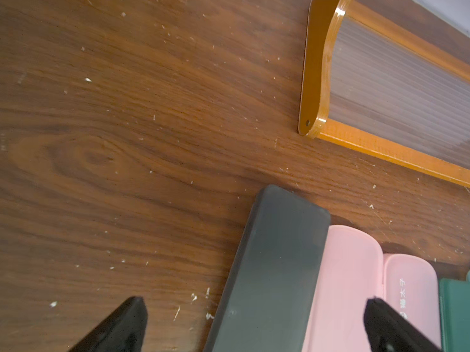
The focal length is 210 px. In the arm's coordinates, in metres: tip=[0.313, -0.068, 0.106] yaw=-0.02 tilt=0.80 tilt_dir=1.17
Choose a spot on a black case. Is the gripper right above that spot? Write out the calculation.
Black case: at (279, 255)
Spot straight below the gripper: (225, 275)
Offset right in the picture ≈ 0.041 m
Offset up in the picture ≈ 0.014 m
Picture right, in the arm's axes = (cos(yaw), sin(yaw)) = (cos(-0.02), sin(-0.02)) = (1.000, -0.020)
Picture up, in the arm's axes = (-sin(yaw), cos(yaw)) = (0.020, 1.000)
Move = offset right × picture right + offset up × picture up = 0.041 × (1.000, -0.020) + 0.014 × (0.020, 1.000) = (0.041, 0.013) m
New position = tip + move = (0.313, -0.068) + (0.041, 0.013) = (0.354, -0.055) m
Length of the move = √(0.041² + 0.013²) = 0.043 m
Lined up (within 0.02 m)? 0.043 ≥ 0.02, so no
